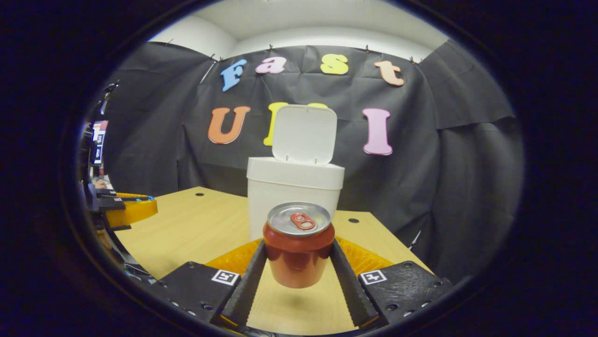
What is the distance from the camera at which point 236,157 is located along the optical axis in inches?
33.09

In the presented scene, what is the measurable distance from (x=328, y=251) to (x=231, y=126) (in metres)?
0.977

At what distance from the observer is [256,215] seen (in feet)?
0.969

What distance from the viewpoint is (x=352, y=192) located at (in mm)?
782

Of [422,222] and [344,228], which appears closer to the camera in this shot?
[344,228]

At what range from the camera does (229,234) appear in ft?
1.413

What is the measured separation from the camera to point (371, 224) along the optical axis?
0.619m

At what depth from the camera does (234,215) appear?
23.31 inches

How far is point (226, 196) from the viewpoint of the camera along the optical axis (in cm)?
81.4

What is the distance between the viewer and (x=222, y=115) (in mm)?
857

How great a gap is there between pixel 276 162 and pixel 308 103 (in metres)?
0.683

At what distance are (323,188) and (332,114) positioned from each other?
0.287 metres

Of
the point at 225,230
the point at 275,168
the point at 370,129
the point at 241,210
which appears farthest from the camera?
the point at 370,129

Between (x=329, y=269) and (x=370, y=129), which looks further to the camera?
(x=370, y=129)

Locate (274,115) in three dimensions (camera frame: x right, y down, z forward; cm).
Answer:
(-15.9, -39.0, 81.2)

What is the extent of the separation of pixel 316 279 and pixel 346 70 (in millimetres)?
1150

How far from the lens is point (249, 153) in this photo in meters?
0.834

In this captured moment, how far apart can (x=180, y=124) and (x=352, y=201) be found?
1.399 metres

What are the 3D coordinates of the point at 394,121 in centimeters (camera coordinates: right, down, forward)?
(53.3, -33.4, 67.2)

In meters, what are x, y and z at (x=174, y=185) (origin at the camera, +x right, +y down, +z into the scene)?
(-0.986, 0.108, 0.838)

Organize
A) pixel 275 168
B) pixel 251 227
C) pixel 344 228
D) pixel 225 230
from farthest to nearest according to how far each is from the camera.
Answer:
pixel 344 228 > pixel 225 230 > pixel 251 227 > pixel 275 168

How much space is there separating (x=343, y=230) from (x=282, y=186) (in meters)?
0.429

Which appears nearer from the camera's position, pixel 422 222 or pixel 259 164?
pixel 259 164
